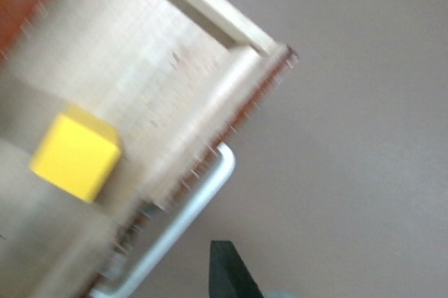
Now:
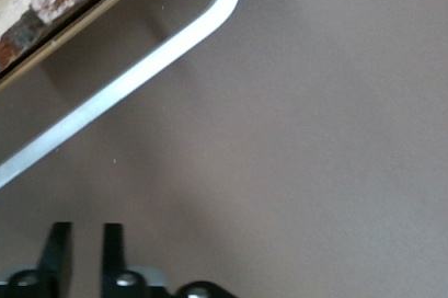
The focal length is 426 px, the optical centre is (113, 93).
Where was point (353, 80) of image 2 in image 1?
[300, 132]
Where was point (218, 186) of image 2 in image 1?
[239, 216]
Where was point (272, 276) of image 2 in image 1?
[287, 260]
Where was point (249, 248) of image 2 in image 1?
[268, 247]
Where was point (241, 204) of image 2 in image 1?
[256, 222]
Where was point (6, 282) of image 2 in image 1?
on the gripper
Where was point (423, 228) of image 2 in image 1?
[366, 205]
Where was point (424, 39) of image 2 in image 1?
[333, 98]
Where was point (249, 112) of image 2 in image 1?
[244, 167]
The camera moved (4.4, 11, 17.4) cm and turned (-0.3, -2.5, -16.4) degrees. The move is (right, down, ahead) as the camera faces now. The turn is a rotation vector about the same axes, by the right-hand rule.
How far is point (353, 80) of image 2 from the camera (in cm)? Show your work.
Same point in image 1: (300, 132)
Lens distortion: small
Corrected for the turn = (300, 132) rotated by (0.3, 2.5, 16.4) degrees = (303, 185)
Parallax in y = 185 - 80 = 105 px
Pixels from centre = 185 - 93 = 92 px
Depth = (focal length * move down - pixels from centre * move ahead) / parallax = (426 * 11 - 92 * 17.4) / 105 = (4686 - 1600.8) / 105 = 3085.2 / 105 = 29.4 cm
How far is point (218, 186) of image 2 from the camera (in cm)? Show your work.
Same point in image 1: (239, 216)
Lens distortion: small
Corrected for the turn = (239, 216) rotated by (0.3, 2.5, 16.4) degrees = (219, 249)
Parallax in y = 249 - 186 = 63 px
Pixels from centre = 249 - 93 = 156 px
Depth = (focal length * move down - pixels from centre * move ahead) / parallax = (426 * 11 - 156 * 17.4) / 63 = (4686 - 2714.4) / 63 = 1971.6 / 63 = 31.3 cm
